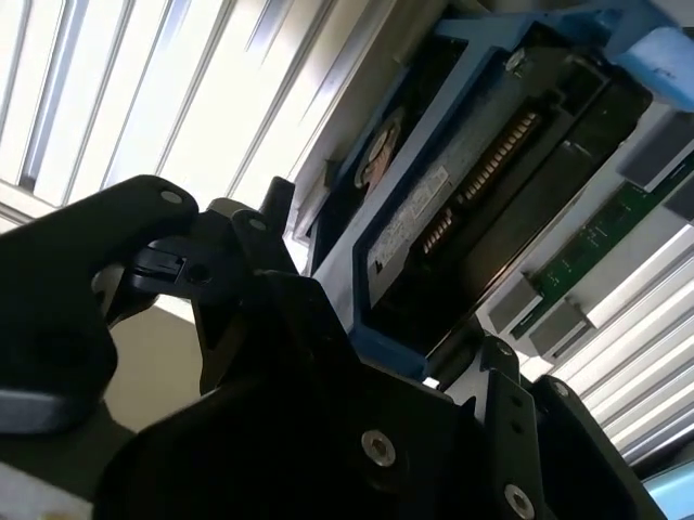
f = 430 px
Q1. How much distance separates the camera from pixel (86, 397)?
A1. 0.056 metres

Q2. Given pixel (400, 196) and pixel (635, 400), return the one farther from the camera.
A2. Pixel (635, 400)

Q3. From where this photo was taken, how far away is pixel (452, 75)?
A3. 0.120 metres

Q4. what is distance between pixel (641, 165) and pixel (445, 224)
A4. 0.184 metres

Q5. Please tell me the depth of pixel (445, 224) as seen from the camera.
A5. 0.092 metres

